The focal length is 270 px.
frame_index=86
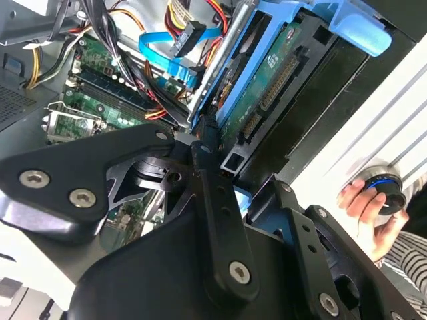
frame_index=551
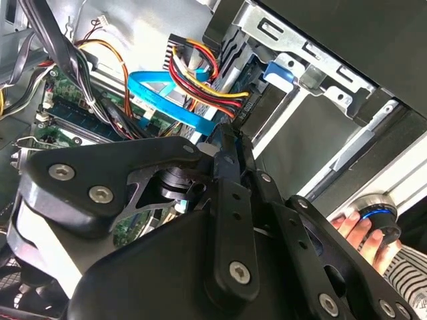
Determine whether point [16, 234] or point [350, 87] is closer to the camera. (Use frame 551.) Point [16, 234]
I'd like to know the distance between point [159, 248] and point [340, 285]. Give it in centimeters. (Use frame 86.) 6.9 centimeters
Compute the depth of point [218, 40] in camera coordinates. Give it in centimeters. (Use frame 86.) 25.0 centimeters
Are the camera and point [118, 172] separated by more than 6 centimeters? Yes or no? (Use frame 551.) Yes
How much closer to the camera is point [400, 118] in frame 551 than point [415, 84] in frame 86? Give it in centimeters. 20.8 centimeters
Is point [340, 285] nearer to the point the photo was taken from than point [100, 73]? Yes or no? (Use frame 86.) Yes
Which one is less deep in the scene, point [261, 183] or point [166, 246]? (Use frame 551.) Point [166, 246]
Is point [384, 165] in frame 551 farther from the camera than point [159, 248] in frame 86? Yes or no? Yes
